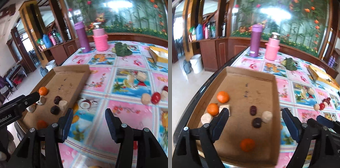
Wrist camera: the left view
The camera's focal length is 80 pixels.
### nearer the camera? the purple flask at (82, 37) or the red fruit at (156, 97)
The red fruit.

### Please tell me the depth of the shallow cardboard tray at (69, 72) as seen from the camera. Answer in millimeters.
Roughly 353 millimeters.

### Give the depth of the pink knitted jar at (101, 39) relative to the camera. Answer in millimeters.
Roughly 399 millimeters.

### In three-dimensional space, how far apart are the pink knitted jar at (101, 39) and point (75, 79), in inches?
Roughly 11.4 inches.

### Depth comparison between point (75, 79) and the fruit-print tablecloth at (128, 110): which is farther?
Point (75, 79).

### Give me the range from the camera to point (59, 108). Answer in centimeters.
Roughly 21.6 centimeters.

